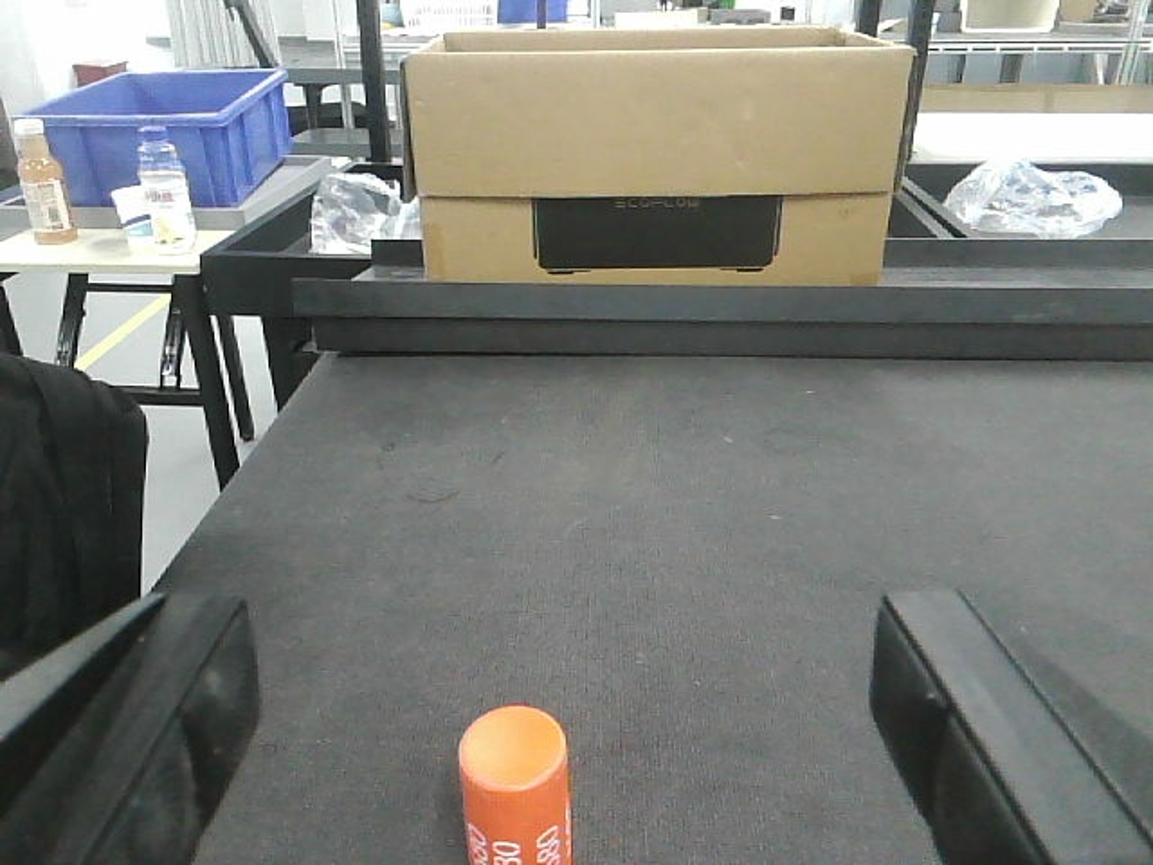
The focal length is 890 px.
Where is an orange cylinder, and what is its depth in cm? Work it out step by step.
Location: (514, 748)
Edge pixels: (462, 784), (568, 784)
Size in pixels = 568 − 462 = 106 px
Physical size ≈ 4.2 cm
Distance = focal length × physical size ÷ size in pixels = 890 × 4.2 ÷ 106 = 35.3 cm
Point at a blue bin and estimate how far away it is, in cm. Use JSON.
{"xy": [226, 118], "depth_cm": 155.6}
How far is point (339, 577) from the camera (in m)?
0.61
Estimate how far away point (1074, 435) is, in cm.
75.6
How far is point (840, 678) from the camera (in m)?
0.51
